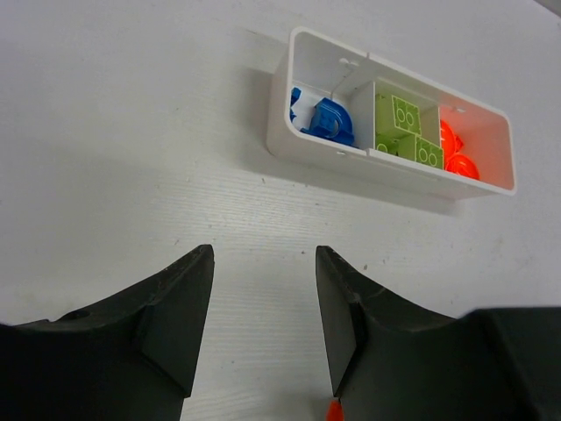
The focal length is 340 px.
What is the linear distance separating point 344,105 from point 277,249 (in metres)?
0.169

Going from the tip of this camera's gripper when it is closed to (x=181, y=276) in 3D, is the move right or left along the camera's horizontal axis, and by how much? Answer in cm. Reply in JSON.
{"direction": "left", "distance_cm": 2.5}

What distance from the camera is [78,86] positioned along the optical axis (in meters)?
0.252

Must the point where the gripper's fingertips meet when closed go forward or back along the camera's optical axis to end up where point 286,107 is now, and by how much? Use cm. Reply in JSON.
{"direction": "forward", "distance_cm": 10.6}

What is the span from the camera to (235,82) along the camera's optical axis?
0.309 m

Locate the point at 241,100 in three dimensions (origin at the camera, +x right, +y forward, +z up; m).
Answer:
(-0.037, 0.308, 0.104)

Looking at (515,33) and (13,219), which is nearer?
(13,219)

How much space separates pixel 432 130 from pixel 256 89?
0.191 m

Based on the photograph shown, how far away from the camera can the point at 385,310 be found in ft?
0.257

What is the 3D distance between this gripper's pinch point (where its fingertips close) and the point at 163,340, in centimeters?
7.0

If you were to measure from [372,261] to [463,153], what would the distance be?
0.633 feet

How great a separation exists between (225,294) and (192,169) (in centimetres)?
10.3

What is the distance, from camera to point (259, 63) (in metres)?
0.324

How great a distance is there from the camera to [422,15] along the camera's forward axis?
0.451 metres

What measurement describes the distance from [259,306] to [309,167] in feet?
0.446

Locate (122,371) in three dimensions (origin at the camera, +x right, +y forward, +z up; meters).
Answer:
(-0.030, 0.064, -0.029)

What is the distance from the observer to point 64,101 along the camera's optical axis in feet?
0.807

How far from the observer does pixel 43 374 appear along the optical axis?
1.87 inches

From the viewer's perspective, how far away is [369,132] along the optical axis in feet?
1.049

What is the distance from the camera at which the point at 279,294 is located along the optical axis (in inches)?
11.42

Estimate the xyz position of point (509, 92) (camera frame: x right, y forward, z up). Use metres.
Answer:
(0.341, 0.509, 0.184)

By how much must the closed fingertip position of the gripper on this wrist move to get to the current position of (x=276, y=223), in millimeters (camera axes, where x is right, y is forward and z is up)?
(0, 152, 9)

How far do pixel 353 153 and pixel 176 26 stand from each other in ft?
0.618

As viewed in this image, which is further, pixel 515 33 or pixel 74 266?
pixel 515 33

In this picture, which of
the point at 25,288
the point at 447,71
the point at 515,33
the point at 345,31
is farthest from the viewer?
the point at 515,33

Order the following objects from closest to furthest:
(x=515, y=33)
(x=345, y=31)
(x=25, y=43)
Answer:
(x=25, y=43) → (x=345, y=31) → (x=515, y=33)

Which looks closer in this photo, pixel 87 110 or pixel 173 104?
pixel 87 110
